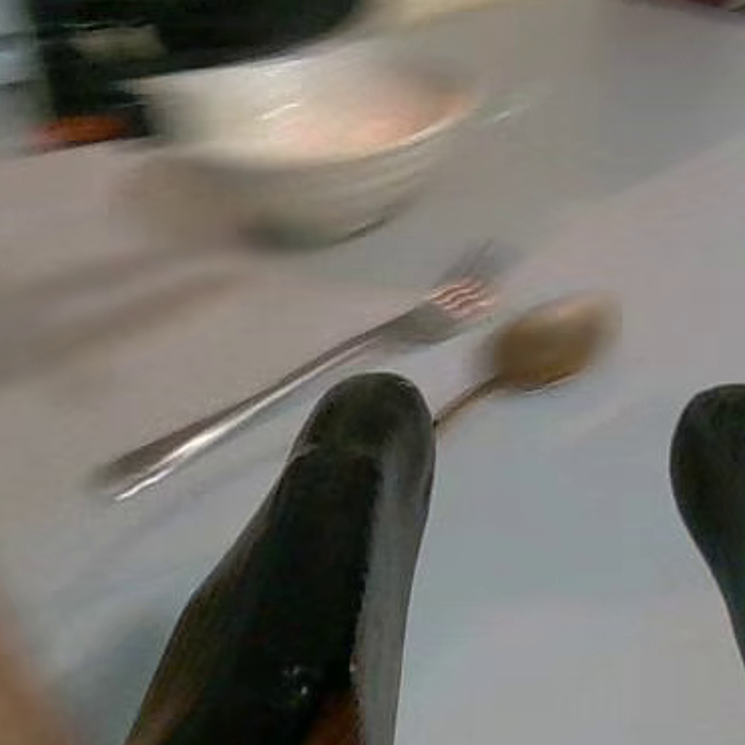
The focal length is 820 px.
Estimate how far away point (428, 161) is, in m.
0.383
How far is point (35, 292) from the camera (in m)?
0.381
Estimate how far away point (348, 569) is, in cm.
6.2
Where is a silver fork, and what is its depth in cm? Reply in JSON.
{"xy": [460, 300], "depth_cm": 36.4}
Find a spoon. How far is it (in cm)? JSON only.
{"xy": [555, 340], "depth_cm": 33.8}
